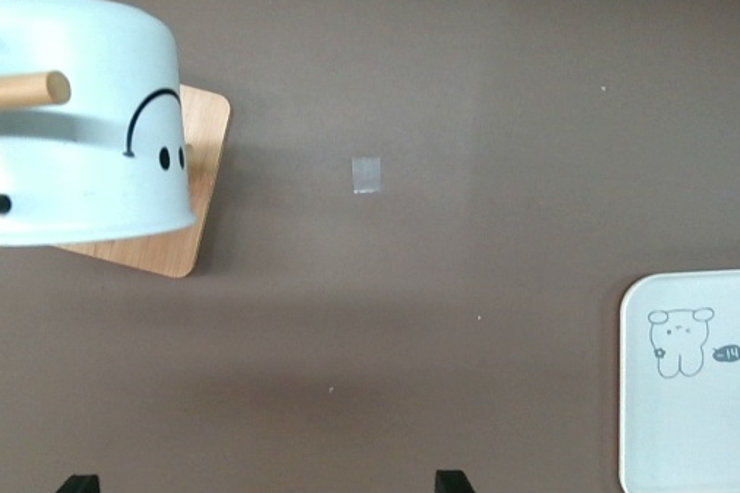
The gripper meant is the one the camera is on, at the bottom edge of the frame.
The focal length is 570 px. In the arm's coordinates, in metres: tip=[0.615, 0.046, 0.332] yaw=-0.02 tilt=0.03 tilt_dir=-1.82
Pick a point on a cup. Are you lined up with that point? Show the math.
Cup: at (84, 170)
Going straight down, the gripper lands at: (299, 295)
Gap right in the picture: about -0.069 m
Gap up in the picture: about 0.096 m
Picture right, in the arm's axes = (cos(yaw), sin(yaw)) = (cos(-0.02), sin(-0.02)) = (1.000, -0.020)
Picture up, in the arm's axes = (-sin(yaw), cos(yaw)) = (0.020, 1.000)
Move = gap right * picture right + gap up * picture up = -0.069 * (1.000, -0.020) + 0.096 * (0.020, 1.000) = (-0.067, 0.097) m
Target = tip + move = (0.615, 0.046) + (-0.067, 0.097) = (0.548, 0.143) m
Length of the move = sqrt((-0.067)^2 + 0.097^2) = 0.118 m
Lined up (within 0.02 m)? 0.118 >= 0.02, so no
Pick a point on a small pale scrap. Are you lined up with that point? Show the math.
Small pale scrap: at (366, 168)
Going straight down, the gripper lands at: (299, 295)
Gap right in the picture: about 0.062 m
Gap up in the picture: about 0.109 m
Picture right, in the arm's axes = (cos(yaw), sin(yaw)) = (cos(-0.02), sin(-0.02)) = (1.000, -0.020)
Picture up, in the arm's axes = (-sin(yaw), cos(yaw)) = (0.020, 1.000)
Move = gap right * picture right + gap up * picture up = 0.062 * (1.000, -0.020) + 0.109 * (0.020, 1.000) = (0.064, 0.108) m
Target = tip + move = (0.615, 0.046) + (0.064, 0.108) = (0.679, 0.154) m
Length of the move = sqrt(0.064^2 + 0.108^2) = 0.126 m
Lined up (within 0.02 m)? 0.126 >= 0.02, so no
